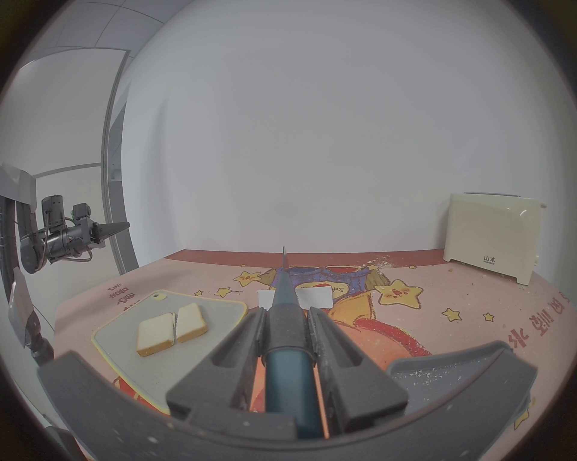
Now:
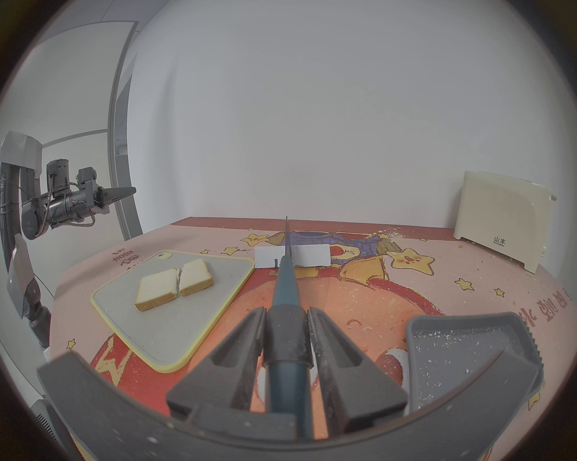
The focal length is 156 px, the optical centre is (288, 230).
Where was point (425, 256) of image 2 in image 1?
[414, 287]
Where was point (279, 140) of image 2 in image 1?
[267, 176]
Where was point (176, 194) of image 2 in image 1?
[169, 226]
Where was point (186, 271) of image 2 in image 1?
[181, 316]
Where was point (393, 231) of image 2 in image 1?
[382, 260]
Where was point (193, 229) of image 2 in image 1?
[186, 265]
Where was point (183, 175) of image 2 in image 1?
[176, 208]
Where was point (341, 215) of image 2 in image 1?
[331, 247]
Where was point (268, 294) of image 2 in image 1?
hidden
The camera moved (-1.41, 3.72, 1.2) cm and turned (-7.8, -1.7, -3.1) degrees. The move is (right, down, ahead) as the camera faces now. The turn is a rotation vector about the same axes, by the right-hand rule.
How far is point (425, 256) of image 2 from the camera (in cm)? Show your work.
Match in image 1: (414, 287)
Lens distortion: too large to triangulate
Depth by eye ≈ 21.3 cm
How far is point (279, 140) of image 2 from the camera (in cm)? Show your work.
Match in image 1: (267, 176)
Lens distortion: too large to triangulate
Depth by eye ≈ 41.8 cm
